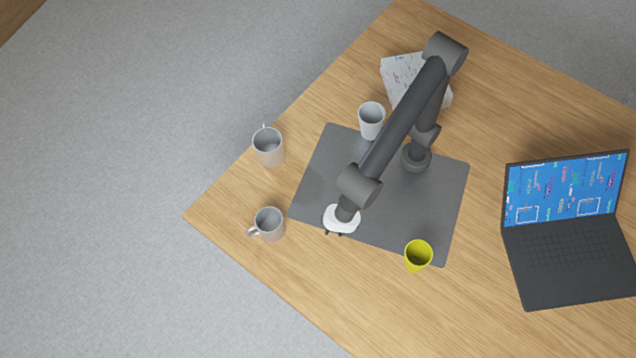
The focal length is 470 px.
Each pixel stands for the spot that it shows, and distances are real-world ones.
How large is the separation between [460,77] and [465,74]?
0.02m

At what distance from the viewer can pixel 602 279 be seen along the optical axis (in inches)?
48.33

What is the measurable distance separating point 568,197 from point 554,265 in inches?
7.67

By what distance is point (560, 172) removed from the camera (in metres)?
1.22

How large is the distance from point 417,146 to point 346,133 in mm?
269

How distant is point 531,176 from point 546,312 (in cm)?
36.1

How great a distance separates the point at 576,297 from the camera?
1.21m

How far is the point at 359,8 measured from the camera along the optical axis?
270.0 centimetres

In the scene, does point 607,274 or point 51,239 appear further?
point 51,239

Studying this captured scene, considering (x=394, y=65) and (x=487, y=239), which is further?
(x=394, y=65)

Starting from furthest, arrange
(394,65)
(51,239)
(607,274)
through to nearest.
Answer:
(51,239)
(394,65)
(607,274)

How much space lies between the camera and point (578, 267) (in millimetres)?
1246

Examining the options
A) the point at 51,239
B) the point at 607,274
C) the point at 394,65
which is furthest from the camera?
the point at 51,239

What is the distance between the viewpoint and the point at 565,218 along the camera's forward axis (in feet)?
4.26

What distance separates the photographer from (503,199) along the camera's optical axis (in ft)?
4.12

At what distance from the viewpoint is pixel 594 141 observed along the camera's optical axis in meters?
1.42

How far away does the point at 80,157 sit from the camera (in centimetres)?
236.6

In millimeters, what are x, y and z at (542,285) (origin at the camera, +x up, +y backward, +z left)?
(-287, -1233, -609)

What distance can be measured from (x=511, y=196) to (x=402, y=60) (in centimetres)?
57.4

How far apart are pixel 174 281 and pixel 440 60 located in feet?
5.09

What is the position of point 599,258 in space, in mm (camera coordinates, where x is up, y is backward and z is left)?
(-221, -1253, -783)

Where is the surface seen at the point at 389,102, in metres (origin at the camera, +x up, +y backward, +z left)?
(0.255, -1.533, -0.240)

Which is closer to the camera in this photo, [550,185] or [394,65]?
[550,185]
